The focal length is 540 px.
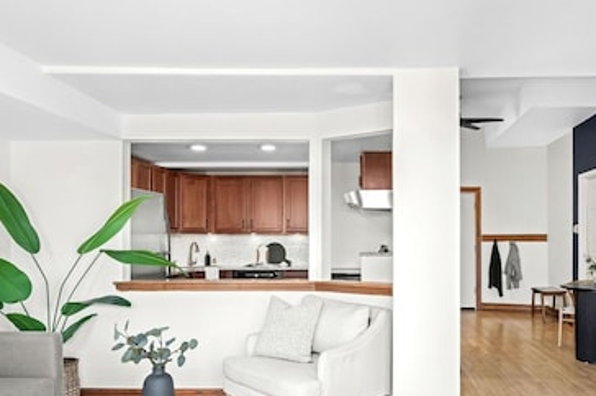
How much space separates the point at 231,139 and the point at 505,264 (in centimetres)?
576

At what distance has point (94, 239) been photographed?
3.83 m

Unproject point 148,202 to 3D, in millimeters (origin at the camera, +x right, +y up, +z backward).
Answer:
(-1341, -53, -5258)

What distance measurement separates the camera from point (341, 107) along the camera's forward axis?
13.7 feet

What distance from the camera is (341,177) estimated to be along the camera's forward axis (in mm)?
8544

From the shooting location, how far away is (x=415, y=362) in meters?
3.13

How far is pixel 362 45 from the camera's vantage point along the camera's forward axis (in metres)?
2.93

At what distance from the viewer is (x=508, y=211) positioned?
857 cm

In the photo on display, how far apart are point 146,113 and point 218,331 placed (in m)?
1.81

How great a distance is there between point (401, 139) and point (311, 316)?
4.35ft

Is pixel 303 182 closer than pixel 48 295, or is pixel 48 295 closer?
pixel 48 295

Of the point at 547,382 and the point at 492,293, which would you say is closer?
the point at 547,382

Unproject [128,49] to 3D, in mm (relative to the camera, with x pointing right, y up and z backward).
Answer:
(-886, 785, -3163)

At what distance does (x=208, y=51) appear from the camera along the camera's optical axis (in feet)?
10.3

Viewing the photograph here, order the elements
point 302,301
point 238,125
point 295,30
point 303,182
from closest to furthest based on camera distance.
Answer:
point 295,30, point 302,301, point 238,125, point 303,182

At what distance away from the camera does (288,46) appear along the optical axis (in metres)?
3.00

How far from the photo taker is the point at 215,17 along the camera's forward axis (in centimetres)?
267

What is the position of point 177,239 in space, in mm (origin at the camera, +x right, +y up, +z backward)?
(-1539, -566, -7425)

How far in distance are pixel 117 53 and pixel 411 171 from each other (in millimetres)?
1761

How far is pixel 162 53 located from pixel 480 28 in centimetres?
171

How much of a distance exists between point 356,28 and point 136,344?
71.2 inches

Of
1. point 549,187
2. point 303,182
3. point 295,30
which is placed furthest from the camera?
point 549,187

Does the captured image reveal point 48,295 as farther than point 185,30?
Yes
